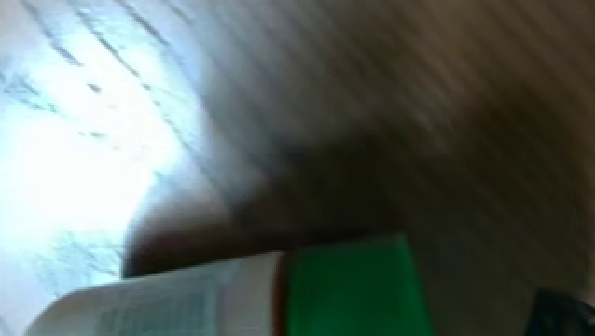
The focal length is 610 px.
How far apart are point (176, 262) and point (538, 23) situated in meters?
0.105

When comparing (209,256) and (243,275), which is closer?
(243,275)

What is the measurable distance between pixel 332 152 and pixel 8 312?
109mm

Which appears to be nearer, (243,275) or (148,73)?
(243,275)

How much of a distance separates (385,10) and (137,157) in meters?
0.072

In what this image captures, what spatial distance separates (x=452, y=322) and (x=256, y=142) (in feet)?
0.217

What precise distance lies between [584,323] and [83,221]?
12.2cm

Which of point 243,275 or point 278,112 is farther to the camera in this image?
point 278,112

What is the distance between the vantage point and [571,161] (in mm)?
145

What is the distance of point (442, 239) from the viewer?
0.505 feet

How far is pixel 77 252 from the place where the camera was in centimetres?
16.6

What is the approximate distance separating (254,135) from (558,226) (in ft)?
0.241

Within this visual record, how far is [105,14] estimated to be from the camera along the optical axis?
0.144m

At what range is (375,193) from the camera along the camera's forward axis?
15.2cm

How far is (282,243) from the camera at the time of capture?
0.158 metres

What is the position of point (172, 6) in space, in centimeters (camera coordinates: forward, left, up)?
(14.2, 3.0, 3.9)

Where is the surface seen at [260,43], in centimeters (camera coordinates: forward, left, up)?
(14.3, 0.9, 3.0)

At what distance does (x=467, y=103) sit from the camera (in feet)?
0.471

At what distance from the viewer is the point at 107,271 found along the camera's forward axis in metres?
0.167

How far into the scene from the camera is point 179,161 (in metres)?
0.154

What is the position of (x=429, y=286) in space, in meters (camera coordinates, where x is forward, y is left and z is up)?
(0.158, -0.032, -0.029)
